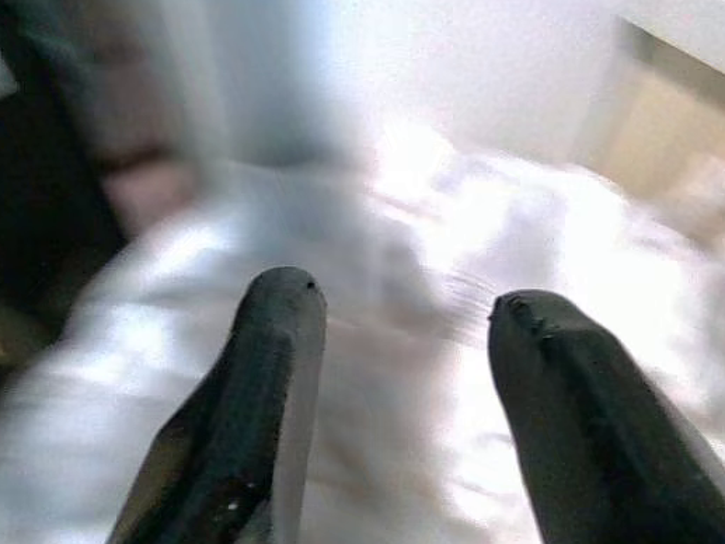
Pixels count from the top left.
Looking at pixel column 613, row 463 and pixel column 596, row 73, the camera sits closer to pixel column 613, row 463.
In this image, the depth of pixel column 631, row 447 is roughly 6.1 cm.
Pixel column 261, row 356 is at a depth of 7.0 cm.
